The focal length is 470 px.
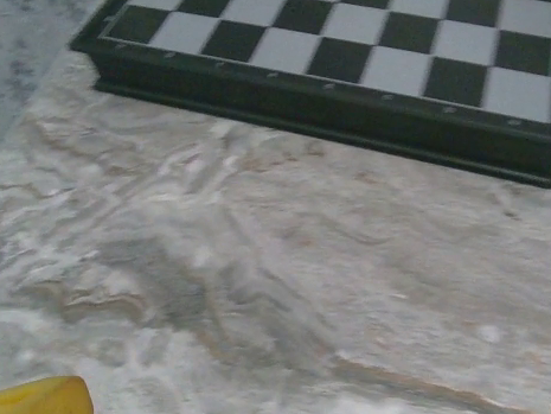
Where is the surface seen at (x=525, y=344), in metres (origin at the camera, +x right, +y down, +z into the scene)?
(0.138, 0.076, 0.243)

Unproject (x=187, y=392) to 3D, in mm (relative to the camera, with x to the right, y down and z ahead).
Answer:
(-48, 101, 253)

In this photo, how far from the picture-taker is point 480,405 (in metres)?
0.230

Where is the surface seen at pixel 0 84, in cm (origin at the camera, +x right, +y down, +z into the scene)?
(-24.1, -10.7, 43.0)

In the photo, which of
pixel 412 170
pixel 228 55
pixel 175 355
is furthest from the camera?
pixel 228 55

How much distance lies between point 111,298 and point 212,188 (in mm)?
96

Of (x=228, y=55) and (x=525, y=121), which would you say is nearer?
(x=525, y=121)

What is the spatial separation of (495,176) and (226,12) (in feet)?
0.758

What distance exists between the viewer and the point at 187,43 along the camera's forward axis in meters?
0.346

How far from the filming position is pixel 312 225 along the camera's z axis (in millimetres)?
299

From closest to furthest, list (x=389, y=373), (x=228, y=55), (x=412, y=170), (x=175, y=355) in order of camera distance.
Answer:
(x=389, y=373) < (x=175, y=355) < (x=412, y=170) < (x=228, y=55)

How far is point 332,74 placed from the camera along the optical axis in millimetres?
314

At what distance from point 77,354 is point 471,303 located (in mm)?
230

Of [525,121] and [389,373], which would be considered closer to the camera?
[389,373]

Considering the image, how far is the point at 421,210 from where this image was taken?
29.6 cm

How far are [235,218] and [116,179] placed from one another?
94 mm

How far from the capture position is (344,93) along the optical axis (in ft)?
0.996

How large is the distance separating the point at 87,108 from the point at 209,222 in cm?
15.3

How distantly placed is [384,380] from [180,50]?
0.855 feet

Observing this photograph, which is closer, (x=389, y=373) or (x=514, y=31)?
(x=389, y=373)

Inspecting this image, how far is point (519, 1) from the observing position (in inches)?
13.14

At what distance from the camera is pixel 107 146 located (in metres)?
0.357

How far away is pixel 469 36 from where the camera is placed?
1.049 feet
